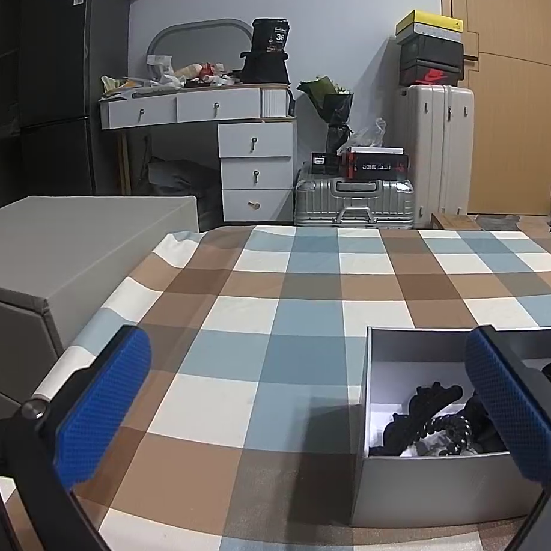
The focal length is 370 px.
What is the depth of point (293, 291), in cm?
38.3
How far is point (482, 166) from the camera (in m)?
2.09
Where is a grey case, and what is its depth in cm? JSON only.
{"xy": [331, 202], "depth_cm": 143.5}
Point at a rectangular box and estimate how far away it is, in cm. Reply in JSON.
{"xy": [401, 492], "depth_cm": 12.2}
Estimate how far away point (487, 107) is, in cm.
197.4
